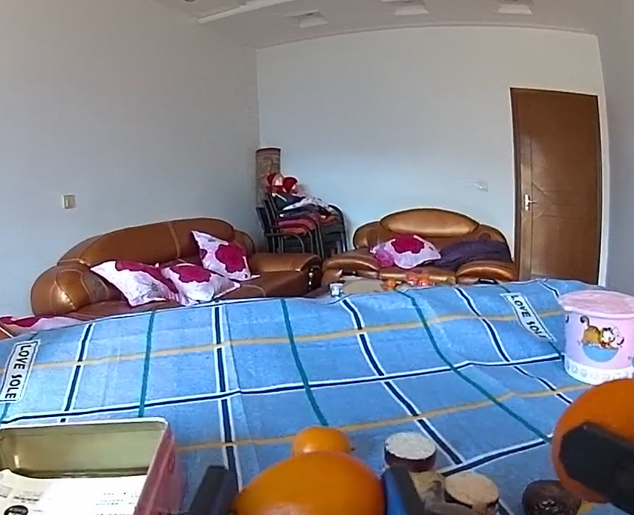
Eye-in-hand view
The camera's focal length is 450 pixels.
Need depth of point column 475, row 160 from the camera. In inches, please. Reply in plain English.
From the lens, point column 475, row 160 is about 161.7 in away.
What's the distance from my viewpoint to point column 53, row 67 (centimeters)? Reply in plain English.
The depth of point column 53, row 67 is 240.3 cm.
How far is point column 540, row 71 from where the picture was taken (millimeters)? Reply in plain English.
The depth of point column 540, row 71 is 3791 mm.
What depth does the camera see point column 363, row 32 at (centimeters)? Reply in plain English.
The distance between the lens and point column 363, row 32 is 432.1 cm.
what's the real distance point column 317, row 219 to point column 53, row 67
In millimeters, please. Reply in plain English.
The distance from point column 317, row 219 to point column 53, row 67 is 2567 mm.
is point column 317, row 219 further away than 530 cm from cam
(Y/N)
N
